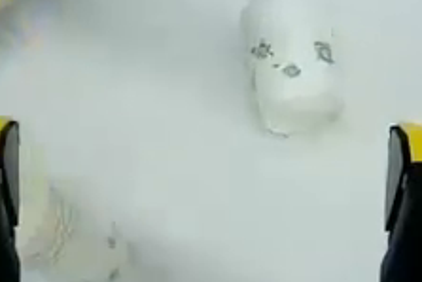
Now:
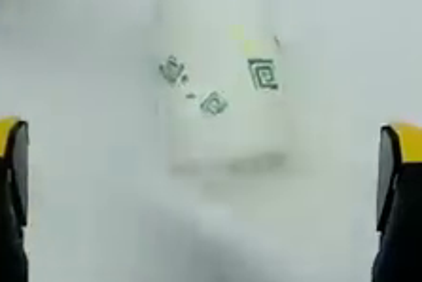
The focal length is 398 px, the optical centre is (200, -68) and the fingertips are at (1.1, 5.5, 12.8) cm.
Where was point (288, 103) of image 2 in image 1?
[338, 82]
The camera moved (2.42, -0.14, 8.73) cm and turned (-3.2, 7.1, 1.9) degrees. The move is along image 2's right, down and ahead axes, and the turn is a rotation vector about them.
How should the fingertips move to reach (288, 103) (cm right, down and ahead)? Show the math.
In image 1: (338, 82)
Lens distortion: noticeable, but triangulation still works here
Without the rotation = (338, 82) rotated by (3.2, -7.1, -1.9) degrees = (287, 49)
Parallax in y = 49 − 103 = -54 px
Pixels from centre = 49 − (-68) = 117 px
Depth = (focal length × move down − pixels from centre × move ahead) / parallax = (398 × (-0.14) − 117 × 8.73) / (-54) = (-55.72 − 1021.41) / (-54) = -1077.13 / (-54) = 19.9 cm
Right of the camera ≈ 4.8 cm
Down from the camera ≈ 9.4 cm
Offset = (right, down, depth) − fingertips = (4.8, 9.4, 19.9) − (1.1, 5.5, 12.8) = (3.7, 3.9, 7.1) cm
Would closing now pinch that exact spot? no
